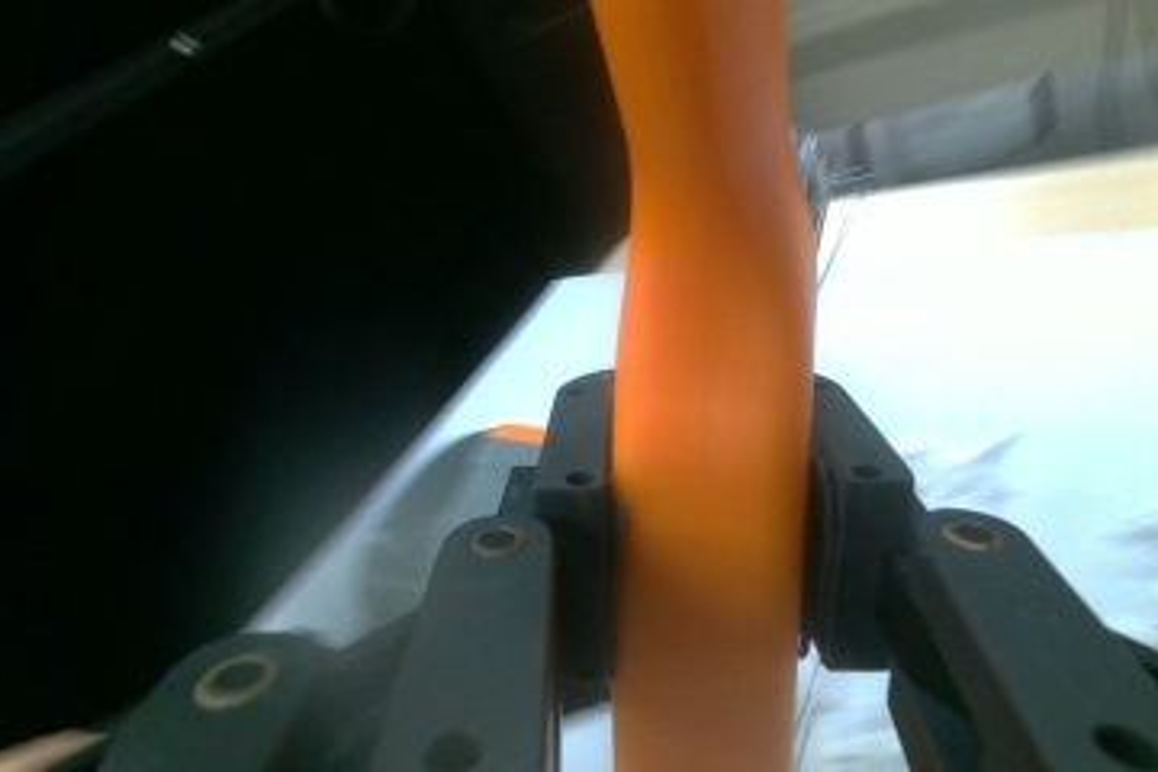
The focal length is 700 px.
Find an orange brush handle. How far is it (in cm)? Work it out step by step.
Pixel: (718, 316)
Endpoints: (616, 387), (808, 382)
Span in pixels = √((808 − 616)² + (387 − 382)²) = 192 px
Real span ≈ 2.3 cm
Distance = focal length × real span ÷ span in pixels = 700 × 2.3 ÷ 192 = 8.4 cm
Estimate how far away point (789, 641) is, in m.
0.087
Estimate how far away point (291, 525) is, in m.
0.583
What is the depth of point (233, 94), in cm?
54.6
